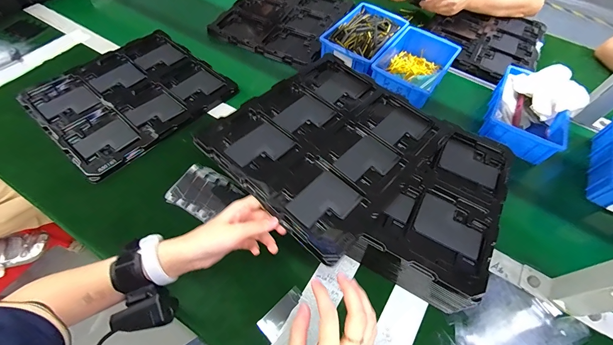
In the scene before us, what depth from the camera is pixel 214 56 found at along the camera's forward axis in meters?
0.730

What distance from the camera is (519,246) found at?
673mm

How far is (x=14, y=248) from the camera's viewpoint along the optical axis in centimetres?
95.0

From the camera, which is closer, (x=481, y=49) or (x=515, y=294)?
(x=515, y=294)

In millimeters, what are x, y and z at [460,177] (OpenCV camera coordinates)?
(245, 8, 468)

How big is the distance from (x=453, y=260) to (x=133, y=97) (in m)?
0.643

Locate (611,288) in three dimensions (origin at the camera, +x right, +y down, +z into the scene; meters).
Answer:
(0.373, 0.142, 0.359)

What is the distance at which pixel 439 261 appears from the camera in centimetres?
38.6

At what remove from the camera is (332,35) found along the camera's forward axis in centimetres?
68.8

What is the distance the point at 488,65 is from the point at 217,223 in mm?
743

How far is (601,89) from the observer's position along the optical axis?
62.1 cm

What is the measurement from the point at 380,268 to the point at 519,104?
475 mm

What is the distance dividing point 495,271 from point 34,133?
2.711 ft

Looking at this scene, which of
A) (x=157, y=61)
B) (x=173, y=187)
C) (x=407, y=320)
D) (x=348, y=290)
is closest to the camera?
(x=348, y=290)

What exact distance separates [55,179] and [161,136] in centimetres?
17.9

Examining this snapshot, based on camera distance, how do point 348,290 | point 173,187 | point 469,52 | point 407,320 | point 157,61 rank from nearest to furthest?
1. point 348,290
2. point 407,320
3. point 173,187
4. point 157,61
5. point 469,52

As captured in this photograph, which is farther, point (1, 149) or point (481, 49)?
point (481, 49)

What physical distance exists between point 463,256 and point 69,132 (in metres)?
0.693

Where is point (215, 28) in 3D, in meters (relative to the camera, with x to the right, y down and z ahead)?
(-0.226, -0.358, 0.740)

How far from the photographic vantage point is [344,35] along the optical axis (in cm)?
69.2

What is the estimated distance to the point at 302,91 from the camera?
538 millimetres

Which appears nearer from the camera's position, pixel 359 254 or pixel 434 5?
pixel 359 254

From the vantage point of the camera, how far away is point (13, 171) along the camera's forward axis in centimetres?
49.0
